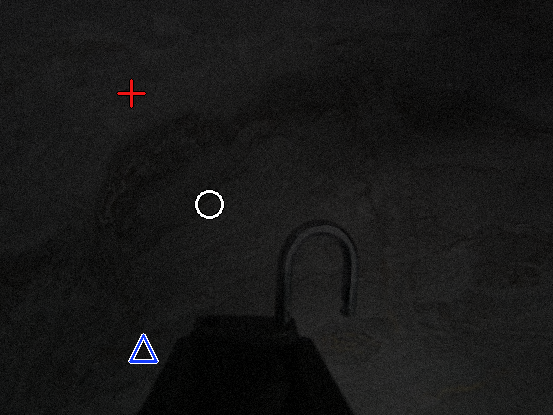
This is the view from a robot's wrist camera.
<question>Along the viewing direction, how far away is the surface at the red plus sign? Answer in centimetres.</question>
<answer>22.3</answer>
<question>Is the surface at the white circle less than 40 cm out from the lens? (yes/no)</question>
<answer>yes</answer>
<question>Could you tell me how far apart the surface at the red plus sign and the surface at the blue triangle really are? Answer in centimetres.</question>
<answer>17.8</answer>
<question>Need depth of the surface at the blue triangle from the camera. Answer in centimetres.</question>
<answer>18.4</answer>
